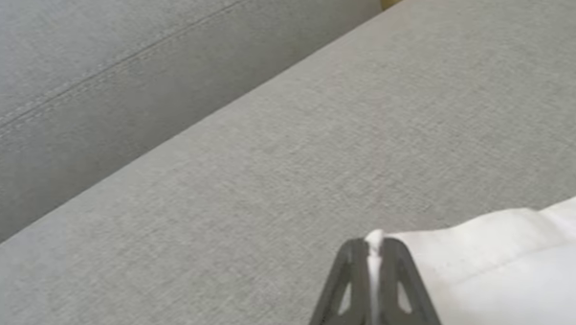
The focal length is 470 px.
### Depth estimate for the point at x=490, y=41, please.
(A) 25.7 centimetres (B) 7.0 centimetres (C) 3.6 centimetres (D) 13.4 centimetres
(A) 25.7 centimetres

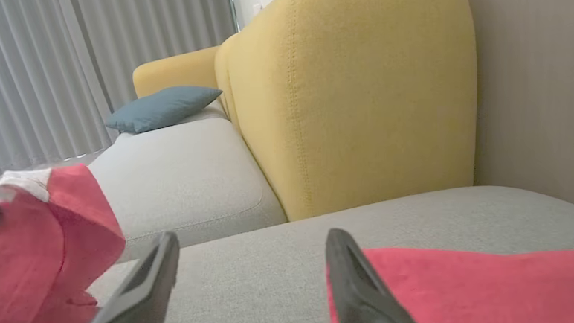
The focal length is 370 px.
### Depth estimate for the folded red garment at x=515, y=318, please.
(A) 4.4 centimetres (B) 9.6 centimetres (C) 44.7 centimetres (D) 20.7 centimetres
(D) 20.7 centimetres

